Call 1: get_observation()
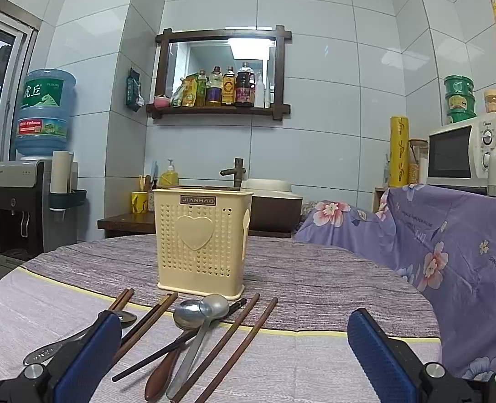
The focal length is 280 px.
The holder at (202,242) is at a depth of 391 millimeters.
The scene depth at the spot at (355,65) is 1405 millimeters.
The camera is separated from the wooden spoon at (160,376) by 192 millimeters.
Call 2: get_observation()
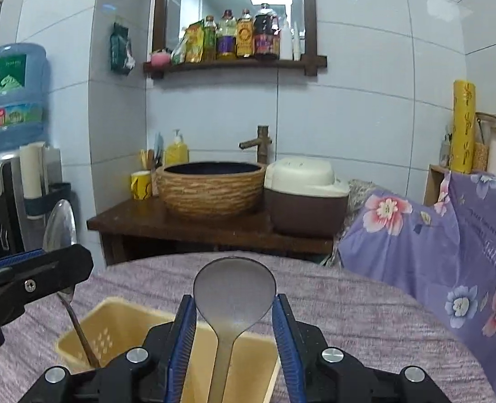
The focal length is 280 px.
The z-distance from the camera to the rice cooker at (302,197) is 682 millimeters.
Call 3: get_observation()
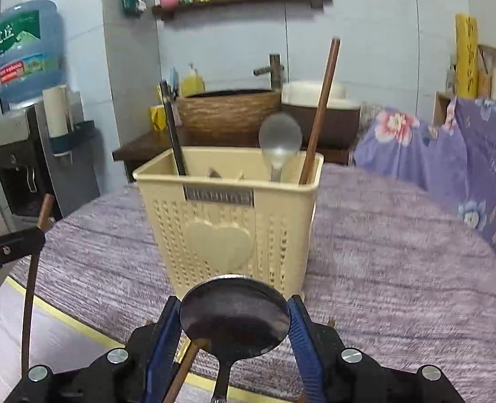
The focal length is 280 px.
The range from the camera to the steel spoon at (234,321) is 101 millimeters.
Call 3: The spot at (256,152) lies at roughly 244 millimeters from the camera.
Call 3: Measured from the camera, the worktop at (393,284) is 292 millimeters away.
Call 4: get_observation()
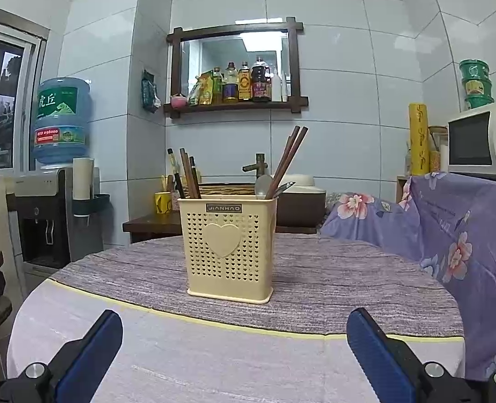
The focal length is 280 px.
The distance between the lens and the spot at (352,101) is 1376 millimeters.
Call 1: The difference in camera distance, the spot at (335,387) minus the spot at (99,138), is -909 millimeters.
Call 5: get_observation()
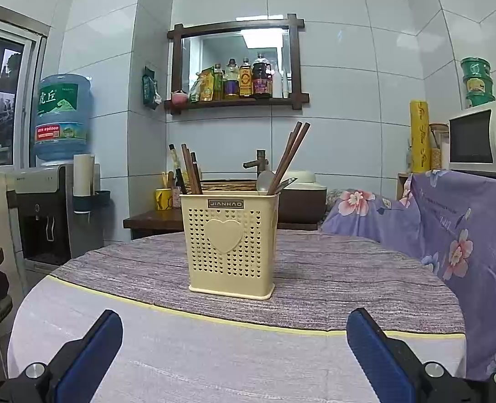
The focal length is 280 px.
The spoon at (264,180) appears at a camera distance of 436 millimeters.
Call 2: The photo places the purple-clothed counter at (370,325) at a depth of 377 millimeters.
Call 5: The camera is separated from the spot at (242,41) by 1422 millimeters.
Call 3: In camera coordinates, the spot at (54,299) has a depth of 286 millimeters.
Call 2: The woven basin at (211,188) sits 786 millimeters from the camera.
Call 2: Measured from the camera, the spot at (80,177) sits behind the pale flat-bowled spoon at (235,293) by 760 millimeters.
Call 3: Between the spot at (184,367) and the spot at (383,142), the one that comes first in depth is the spot at (184,367).
